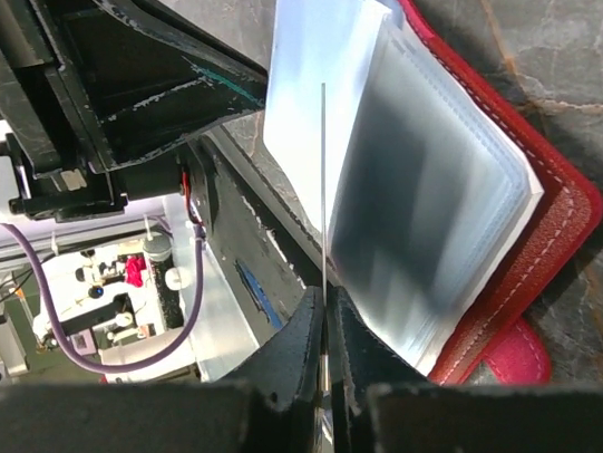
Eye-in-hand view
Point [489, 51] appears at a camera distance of 0.107m.
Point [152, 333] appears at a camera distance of 1.469m.
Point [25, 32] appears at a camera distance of 0.162m.
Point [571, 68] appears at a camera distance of 0.089m.
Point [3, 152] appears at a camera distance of 0.399m.
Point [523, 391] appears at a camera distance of 0.032m.
